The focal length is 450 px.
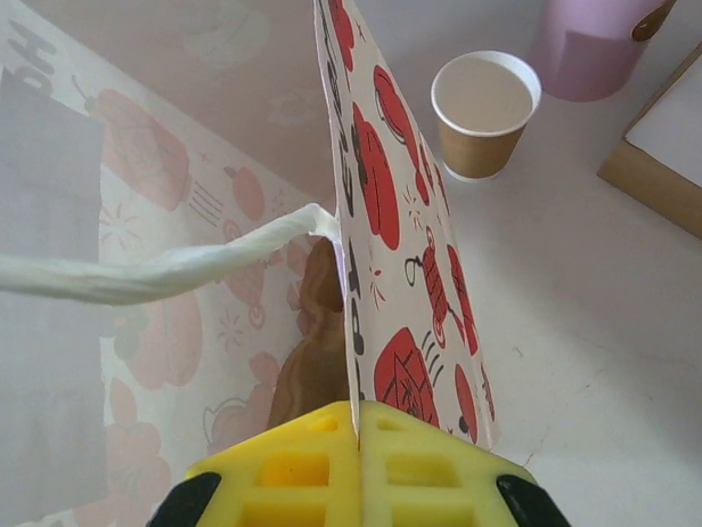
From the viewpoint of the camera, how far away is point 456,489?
0.198 ft

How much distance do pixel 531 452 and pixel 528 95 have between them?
0.288 m

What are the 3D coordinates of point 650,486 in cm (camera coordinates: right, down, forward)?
(21.8, 16.2, 32.2)

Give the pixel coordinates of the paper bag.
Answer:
[401, 218]

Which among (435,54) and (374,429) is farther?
(435,54)

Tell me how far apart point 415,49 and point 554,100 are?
165 millimetres

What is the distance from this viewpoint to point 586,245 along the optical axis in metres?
0.397

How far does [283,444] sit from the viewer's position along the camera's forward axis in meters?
0.072

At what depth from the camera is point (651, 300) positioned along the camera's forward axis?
1.217 feet

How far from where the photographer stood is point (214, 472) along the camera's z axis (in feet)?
0.210

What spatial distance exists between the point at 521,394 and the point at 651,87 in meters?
0.341

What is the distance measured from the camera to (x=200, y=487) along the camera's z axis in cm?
6.0

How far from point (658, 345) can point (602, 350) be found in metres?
0.044

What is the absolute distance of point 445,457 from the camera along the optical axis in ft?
0.230

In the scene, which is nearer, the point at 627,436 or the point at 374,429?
the point at 374,429

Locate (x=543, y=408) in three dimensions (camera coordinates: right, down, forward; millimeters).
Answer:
(152, 115, 352)

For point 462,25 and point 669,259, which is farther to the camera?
point 462,25

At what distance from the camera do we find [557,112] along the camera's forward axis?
45.4cm
